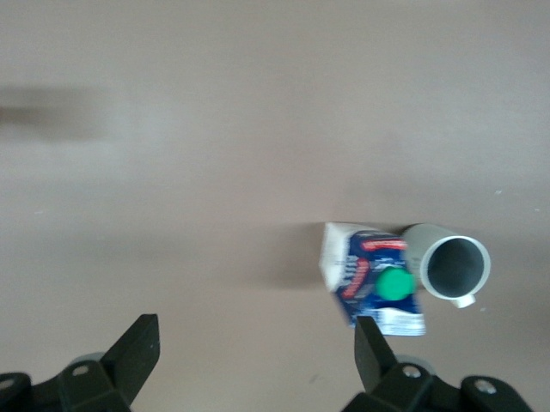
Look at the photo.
point column 231, row 178 z-depth = 19.4 inches
point column 491, row 224 z-depth = 19.7 inches
point column 332, row 233 z-depth = 18.6 inches
